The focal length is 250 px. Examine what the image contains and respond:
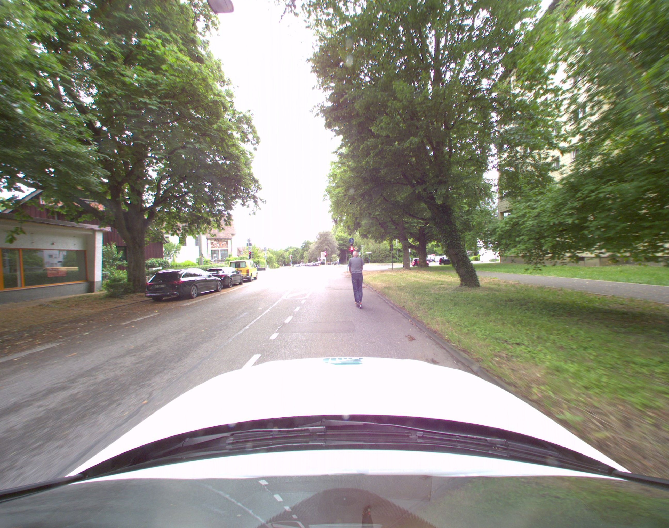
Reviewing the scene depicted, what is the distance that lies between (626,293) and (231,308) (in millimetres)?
11883

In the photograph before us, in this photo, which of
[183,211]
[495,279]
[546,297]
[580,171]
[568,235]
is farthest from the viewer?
[183,211]

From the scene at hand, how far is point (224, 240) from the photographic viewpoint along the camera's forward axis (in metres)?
59.5

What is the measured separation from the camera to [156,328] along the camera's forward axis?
20.4 ft

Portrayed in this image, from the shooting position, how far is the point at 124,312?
28.4ft

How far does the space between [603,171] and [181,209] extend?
15655mm

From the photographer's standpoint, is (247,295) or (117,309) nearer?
(117,309)

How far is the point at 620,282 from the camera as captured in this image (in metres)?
9.04

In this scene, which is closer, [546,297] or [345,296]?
[546,297]

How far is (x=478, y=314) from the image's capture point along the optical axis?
582cm

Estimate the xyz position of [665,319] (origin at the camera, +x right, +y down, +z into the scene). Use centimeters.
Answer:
(594, 103, 456)

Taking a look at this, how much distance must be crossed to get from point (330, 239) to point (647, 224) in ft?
220

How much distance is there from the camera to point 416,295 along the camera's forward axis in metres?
8.73

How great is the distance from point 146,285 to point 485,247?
12.8 metres

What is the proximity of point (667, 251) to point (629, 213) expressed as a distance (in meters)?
1.27

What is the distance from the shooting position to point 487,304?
21.4 ft

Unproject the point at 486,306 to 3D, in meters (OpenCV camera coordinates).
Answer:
(3.71, 1.09, 6.31)

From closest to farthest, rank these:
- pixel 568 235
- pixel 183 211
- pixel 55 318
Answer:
pixel 568 235 < pixel 55 318 < pixel 183 211

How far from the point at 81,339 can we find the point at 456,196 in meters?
10.3

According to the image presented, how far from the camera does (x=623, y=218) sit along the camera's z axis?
378cm

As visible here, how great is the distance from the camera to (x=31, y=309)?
30.9 ft

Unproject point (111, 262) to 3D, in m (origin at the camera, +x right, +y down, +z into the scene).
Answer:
(-16.16, 0.02, 17.77)

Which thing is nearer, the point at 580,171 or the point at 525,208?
the point at 580,171
